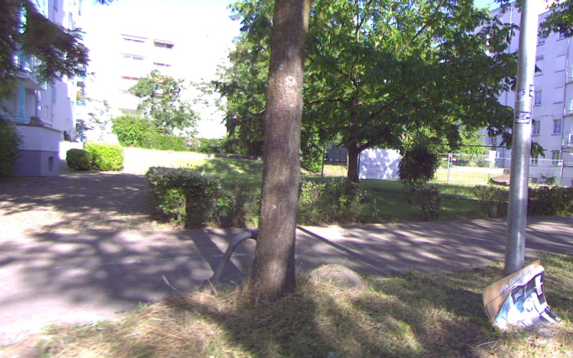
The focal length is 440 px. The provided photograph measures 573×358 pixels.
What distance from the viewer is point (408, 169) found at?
13.8m

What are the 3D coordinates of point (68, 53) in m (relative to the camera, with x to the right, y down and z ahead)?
(-4.36, -2.45, 9.67)

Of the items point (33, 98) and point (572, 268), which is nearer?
point (572, 268)

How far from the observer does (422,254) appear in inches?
263

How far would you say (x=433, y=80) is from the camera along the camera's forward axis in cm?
1006

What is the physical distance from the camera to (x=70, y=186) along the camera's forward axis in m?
14.1

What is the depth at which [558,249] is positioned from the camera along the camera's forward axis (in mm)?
7317

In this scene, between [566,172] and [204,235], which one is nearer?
[204,235]

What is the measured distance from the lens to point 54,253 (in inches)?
245

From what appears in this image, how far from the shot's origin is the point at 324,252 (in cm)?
677

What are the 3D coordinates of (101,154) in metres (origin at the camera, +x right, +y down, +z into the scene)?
(-9.53, -1.21, 24.66)

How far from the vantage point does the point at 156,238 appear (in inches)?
293

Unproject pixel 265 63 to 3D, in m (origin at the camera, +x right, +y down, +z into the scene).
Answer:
(-0.16, -0.90, 3.67)

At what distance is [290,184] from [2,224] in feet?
20.7

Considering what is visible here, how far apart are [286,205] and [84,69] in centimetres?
817

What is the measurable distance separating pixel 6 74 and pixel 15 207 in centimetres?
255

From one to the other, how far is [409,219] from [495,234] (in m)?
2.39

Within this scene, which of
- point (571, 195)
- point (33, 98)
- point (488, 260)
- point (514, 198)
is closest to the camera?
point (514, 198)

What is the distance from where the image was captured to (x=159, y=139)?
46.0 m

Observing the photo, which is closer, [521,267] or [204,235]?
[521,267]

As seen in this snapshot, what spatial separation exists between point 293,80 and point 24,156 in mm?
16660

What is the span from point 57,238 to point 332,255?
4159mm

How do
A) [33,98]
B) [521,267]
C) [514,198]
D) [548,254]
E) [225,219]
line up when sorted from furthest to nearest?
[33,98] → [225,219] → [548,254] → [521,267] → [514,198]
